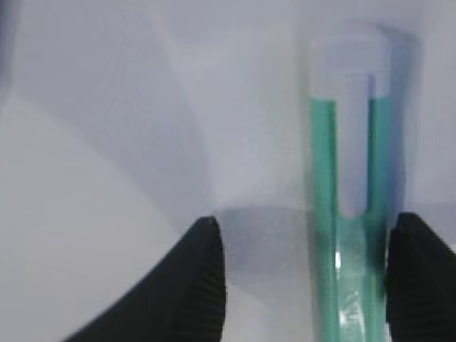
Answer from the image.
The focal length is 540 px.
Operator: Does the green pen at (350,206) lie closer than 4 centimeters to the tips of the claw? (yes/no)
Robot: Yes.
